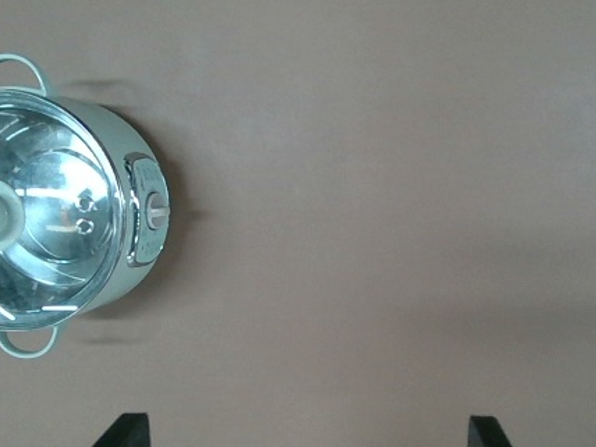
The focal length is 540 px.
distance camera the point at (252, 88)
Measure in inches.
around 25.8 inches

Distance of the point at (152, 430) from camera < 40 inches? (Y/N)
Y

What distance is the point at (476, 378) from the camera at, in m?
around 0.649 metres

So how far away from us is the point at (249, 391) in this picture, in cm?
around 68.9 centimetres

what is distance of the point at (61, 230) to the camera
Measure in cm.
around 63.8 centimetres

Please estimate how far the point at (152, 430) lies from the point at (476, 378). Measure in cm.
around 42.4 centimetres

